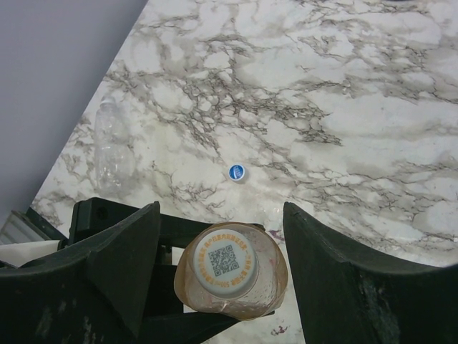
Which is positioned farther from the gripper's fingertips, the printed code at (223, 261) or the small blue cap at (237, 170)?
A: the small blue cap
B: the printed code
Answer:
A
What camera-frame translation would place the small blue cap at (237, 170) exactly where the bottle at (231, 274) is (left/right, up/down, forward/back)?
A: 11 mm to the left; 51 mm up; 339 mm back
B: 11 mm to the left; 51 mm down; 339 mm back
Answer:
B
